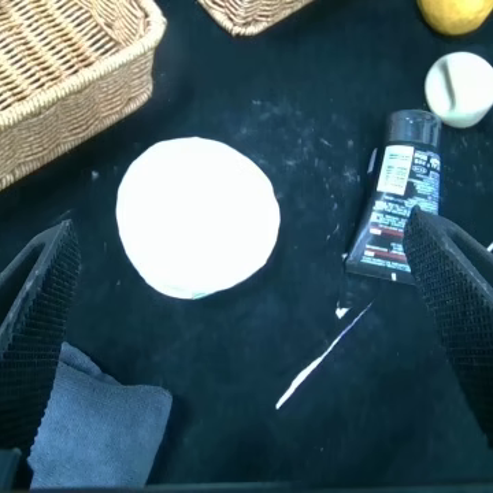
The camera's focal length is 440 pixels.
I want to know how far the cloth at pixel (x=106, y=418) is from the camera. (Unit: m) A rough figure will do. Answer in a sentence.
From the lens, the cloth at pixel (x=106, y=418) is about 0.22 m away.
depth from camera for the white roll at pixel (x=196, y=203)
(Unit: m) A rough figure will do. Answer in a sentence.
Looking through the camera, the white roll at pixel (x=196, y=203) is about 0.28 m away.
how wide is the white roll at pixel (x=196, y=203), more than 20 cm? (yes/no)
No
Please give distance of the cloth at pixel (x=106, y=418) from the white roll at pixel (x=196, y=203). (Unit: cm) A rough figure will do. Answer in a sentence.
The distance of the cloth at pixel (x=106, y=418) from the white roll at pixel (x=196, y=203) is about 13 cm.
